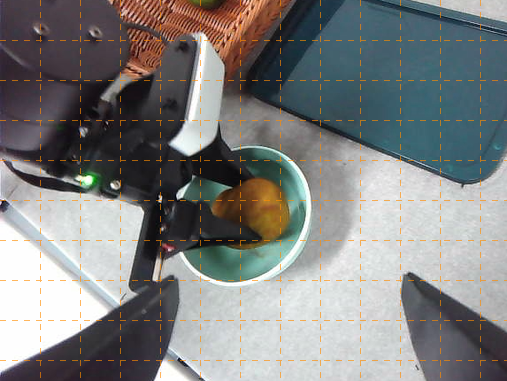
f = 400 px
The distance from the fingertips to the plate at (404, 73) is 32.5 cm.
